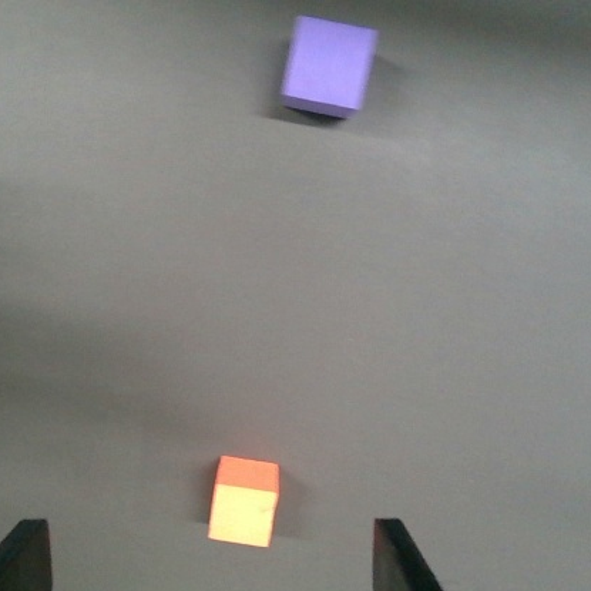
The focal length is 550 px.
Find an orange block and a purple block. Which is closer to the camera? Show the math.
Orange block: at (244, 501), depth ≈ 54.4 cm
Purple block: at (329, 60), depth ≈ 43.8 cm
Compare the depths: 43.8 < 54.4
Closer to the camera: purple block
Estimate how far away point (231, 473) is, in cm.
56.3
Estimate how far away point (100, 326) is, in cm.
56.2
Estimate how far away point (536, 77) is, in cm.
48.0
